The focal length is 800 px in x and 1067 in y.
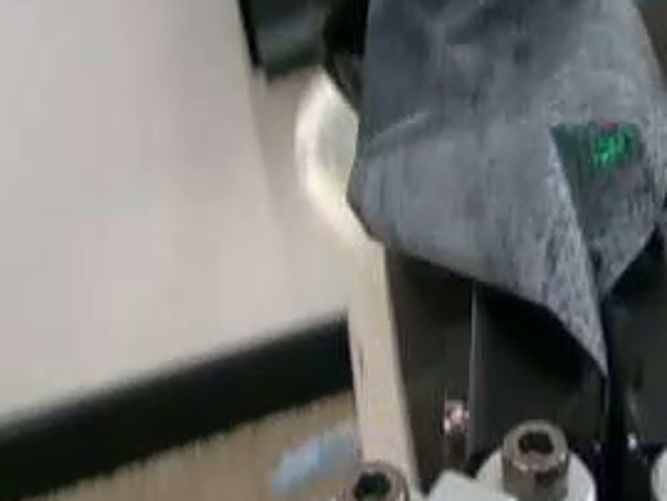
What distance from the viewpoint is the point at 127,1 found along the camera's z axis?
21.46 inches

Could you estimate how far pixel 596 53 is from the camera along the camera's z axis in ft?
0.394

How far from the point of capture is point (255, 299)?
0.627 meters

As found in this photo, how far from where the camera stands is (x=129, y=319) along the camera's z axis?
601 millimetres

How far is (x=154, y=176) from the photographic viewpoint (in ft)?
1.902

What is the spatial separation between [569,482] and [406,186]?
49mm

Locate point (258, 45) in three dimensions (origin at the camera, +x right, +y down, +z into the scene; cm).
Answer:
(-4.5, -9.9, 53.7)

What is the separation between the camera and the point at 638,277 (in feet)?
0.375

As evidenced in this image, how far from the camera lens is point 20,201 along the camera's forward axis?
0.559 metres

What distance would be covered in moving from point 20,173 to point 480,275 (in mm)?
490

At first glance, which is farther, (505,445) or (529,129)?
(529,129)

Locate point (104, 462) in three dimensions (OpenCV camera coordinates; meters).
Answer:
(-0.158, 0.114, 0.619)

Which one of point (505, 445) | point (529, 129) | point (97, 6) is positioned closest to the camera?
point (505, 445)

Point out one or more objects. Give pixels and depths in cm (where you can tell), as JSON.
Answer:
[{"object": "bag", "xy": [515, 104], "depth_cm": 12.1}, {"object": "bin", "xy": [332, 156]}]

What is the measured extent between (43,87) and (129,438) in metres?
0.197

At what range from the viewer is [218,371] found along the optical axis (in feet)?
2.075

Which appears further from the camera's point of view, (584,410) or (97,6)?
(97,6)

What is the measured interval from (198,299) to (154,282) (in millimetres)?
32
